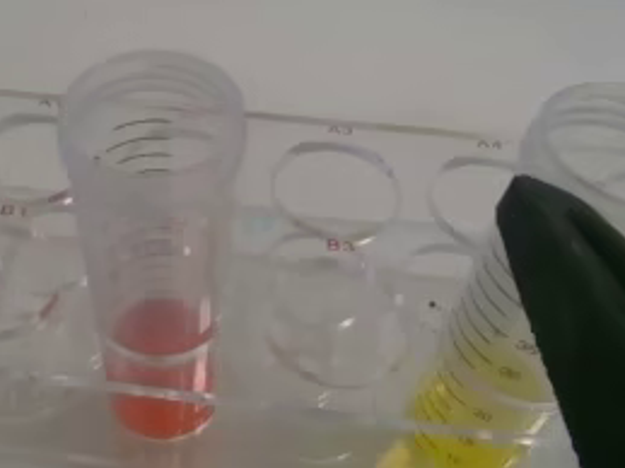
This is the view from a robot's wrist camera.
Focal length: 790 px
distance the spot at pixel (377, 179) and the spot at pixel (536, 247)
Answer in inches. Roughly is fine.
7

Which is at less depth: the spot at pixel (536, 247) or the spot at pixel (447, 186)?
spot at pixel (536, 247)

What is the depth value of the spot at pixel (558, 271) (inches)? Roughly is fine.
4

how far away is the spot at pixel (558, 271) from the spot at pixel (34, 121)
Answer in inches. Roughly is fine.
9

